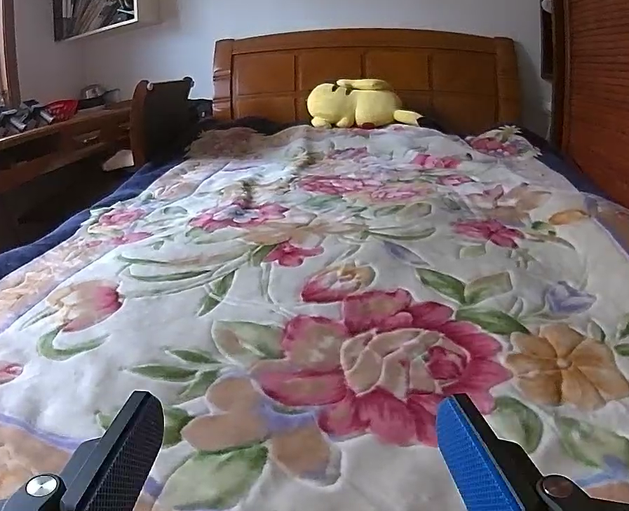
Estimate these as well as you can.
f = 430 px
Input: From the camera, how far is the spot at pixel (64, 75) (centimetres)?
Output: 204.4 cm.
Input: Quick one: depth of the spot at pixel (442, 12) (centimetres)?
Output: 184.1 cm.
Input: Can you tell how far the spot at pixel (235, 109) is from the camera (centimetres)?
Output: 201.1 cm.
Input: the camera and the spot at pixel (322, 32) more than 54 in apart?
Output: Yes.
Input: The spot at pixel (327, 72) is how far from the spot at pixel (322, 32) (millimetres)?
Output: 209 mm.
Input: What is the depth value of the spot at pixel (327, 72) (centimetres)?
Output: 194.8 cm.
